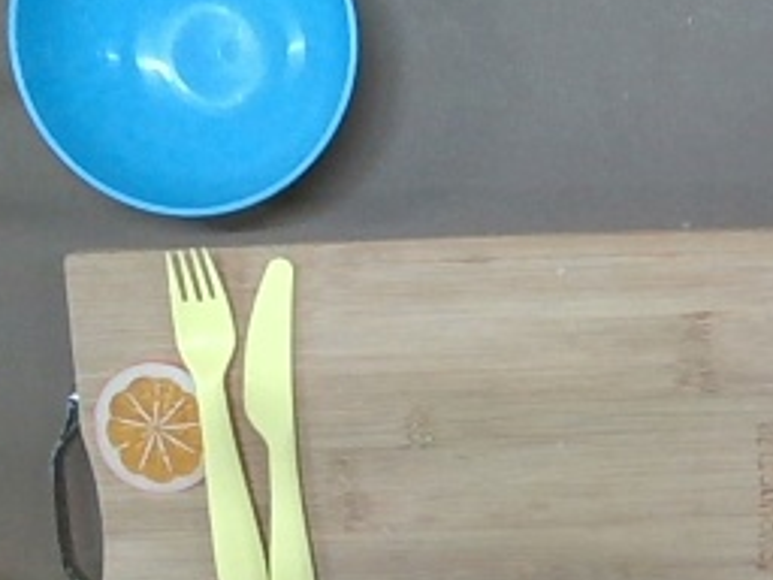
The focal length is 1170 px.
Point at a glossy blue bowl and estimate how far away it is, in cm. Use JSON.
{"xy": [179, 4], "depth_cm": 48.1}
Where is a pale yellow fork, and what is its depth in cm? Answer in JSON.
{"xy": [200, 306], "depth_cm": 50.3}
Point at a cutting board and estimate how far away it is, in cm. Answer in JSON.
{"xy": [569, 430], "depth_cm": 51.6}
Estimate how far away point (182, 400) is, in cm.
51.1
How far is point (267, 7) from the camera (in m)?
0.482
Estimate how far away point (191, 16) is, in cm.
48.3
